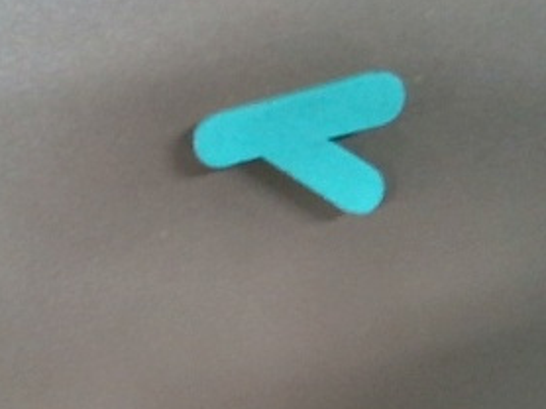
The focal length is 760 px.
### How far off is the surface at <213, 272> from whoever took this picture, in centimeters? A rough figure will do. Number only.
14

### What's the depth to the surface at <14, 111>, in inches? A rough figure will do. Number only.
5

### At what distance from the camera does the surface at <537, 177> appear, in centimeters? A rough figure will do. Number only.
14

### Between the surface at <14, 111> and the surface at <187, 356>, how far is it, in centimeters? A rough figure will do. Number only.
5

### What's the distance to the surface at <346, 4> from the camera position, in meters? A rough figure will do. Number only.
0.13

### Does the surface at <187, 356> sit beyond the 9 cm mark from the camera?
Yes

